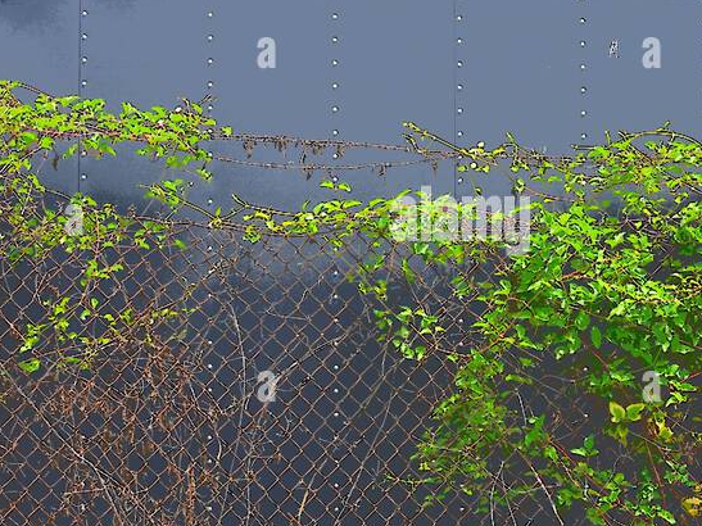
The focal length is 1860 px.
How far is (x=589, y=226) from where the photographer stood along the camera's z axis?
20.1 feet

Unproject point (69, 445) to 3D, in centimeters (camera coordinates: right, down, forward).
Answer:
(-96, 62, 640)

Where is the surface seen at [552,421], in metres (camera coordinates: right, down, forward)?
(0.69, 0.54, 6.35)

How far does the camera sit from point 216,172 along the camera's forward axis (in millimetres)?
6767

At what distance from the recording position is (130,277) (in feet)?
21.5

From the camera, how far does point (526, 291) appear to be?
6.20 metres

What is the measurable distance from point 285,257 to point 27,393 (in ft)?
3.30

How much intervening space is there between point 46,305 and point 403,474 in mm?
1365

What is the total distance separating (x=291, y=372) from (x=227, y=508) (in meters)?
0.53

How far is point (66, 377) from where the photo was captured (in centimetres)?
644

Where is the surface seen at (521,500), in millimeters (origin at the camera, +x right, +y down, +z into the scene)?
(592, 827, 6430)

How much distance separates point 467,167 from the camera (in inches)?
254

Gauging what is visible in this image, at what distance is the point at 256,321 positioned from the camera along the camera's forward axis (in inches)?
260

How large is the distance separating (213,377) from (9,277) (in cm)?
78

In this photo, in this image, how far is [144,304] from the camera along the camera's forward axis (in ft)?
21.5

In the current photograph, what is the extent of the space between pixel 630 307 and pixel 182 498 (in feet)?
5.50

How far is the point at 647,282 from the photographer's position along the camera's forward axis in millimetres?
6120
